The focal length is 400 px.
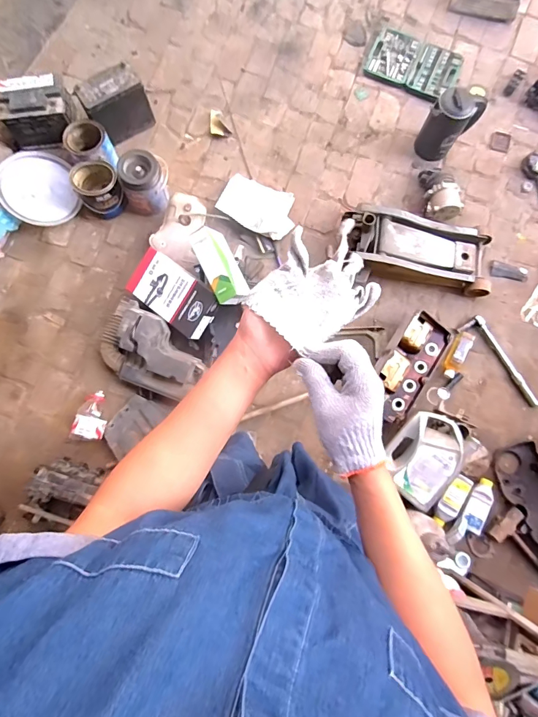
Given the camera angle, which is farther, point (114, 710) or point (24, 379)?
point (24, 379)

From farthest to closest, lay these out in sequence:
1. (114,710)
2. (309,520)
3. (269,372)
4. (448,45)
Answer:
1. (448,45)
2. (269,372)
3. (309,520)
4. (114,710)

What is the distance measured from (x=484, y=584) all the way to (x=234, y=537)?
4.473ft

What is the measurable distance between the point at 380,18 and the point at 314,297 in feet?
6.62

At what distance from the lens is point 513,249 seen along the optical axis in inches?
61.89

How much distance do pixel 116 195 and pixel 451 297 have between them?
1317 millimetres

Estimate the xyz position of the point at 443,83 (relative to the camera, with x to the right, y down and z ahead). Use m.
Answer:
(0.738, -1.167, 1.711)

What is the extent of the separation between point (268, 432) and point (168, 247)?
0.76 m

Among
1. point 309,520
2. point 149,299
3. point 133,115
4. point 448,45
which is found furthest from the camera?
point 448,45

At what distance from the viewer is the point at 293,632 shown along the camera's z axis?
0.24m

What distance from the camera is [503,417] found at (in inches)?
57.07

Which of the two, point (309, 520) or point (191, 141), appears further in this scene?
point (191, 141)

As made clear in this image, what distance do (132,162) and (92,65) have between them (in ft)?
2.12

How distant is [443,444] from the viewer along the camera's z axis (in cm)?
129.8

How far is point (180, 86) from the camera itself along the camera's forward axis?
1713mm

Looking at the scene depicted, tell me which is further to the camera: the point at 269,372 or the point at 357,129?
the point at 357,129

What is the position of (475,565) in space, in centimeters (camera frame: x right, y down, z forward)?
(71.2, 71.4, 139.4)

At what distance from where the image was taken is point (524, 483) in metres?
1.42

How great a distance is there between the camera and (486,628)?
0.99 metres

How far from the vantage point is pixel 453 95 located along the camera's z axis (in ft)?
4.81

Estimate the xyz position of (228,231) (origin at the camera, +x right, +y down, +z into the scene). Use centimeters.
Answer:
(-15.8, -50.1, 159.1)

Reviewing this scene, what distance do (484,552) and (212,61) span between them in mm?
2203

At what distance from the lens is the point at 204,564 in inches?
10.09
